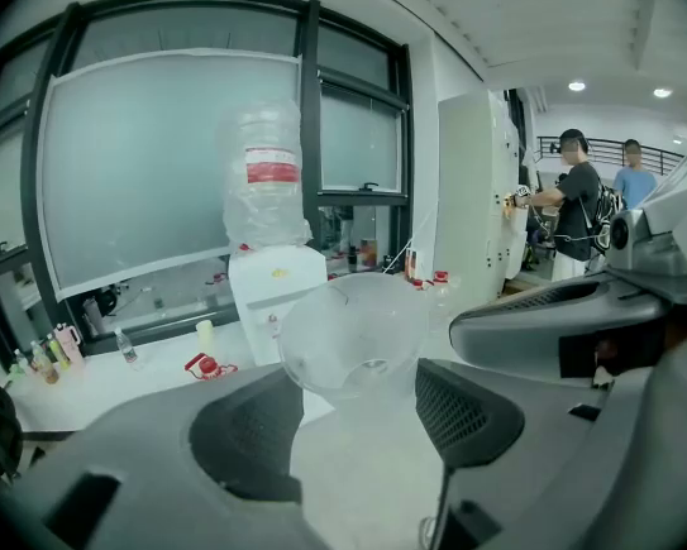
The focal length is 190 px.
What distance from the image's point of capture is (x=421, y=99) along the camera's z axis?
1152mm

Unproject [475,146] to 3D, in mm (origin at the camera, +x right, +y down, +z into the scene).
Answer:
(879, -882, 965)

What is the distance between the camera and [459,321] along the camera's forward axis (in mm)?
93

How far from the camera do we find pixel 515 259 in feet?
5.404

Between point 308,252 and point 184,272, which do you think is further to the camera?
point 184,272

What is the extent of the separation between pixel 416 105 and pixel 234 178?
1.653m

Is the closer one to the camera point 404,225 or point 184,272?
point 184,272

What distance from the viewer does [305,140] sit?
38.47 inches

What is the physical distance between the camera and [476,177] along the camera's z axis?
1029 millimetres

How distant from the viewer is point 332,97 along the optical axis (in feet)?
3.291

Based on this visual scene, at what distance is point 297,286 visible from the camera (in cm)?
59.4

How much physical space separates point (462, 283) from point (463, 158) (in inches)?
36.57

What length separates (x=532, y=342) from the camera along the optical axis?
0.181ft

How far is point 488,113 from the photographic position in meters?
0.806

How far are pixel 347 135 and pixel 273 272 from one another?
3.787 ft

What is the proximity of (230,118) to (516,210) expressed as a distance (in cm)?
229.9

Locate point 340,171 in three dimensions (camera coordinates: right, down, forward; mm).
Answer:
(-25, -707, 1202)

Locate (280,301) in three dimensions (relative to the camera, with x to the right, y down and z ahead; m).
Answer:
(-0.202, 0.085, 0.597)

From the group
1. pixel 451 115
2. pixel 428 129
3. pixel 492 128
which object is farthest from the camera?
pixel 428 129

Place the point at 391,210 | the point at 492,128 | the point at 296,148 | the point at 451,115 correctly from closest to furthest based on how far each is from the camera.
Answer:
the point at 296,148 < the point at 492,128 < the point at 451,115 < the point at 391,210

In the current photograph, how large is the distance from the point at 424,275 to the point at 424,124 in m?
1.262

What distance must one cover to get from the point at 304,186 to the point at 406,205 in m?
0.941

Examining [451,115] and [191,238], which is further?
[451,115]
